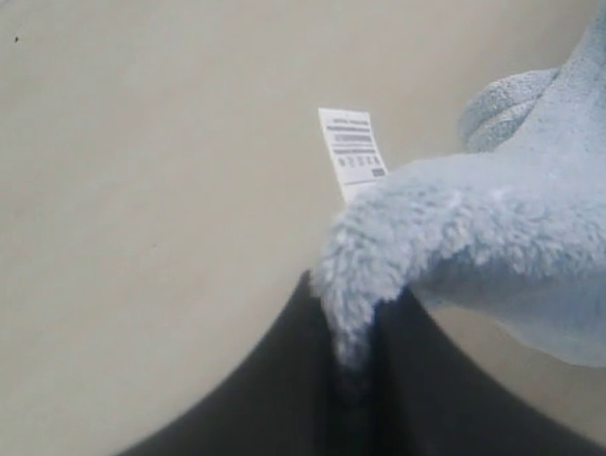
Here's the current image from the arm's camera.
depth of the spot at pixel (276,216):
401 mm
viewer distance to the spot at pixel (64,362):
431 mm
camera-to-spot at pixel (21,139) distance:
520 mm
the spot at pixel (376,391) camera depth:
94 mm
sensor-to-spot at pixel (103,69) distance:
511 mm
